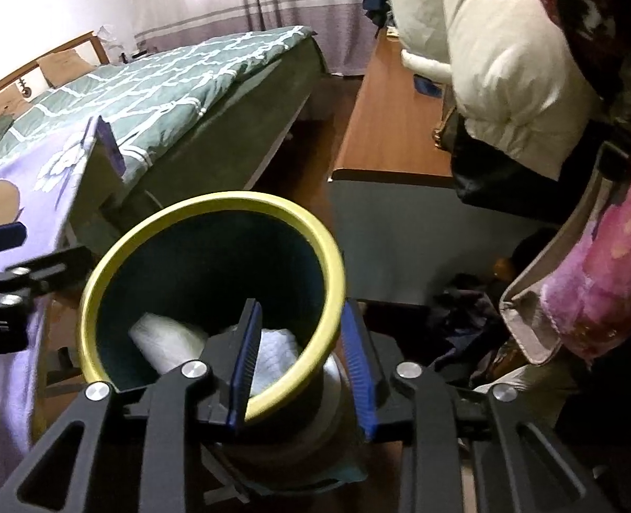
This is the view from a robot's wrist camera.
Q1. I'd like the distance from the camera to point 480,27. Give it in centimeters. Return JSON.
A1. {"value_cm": 14.8}

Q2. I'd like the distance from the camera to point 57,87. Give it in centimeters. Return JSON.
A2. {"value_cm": 165.2}

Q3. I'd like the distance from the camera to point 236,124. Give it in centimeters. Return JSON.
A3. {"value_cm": 102.8}

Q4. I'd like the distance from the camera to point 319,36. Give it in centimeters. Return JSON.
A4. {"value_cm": 229.2}

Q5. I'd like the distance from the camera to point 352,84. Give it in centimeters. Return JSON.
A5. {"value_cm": 246.6}

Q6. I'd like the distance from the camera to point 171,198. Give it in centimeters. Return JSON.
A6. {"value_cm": 77.7}

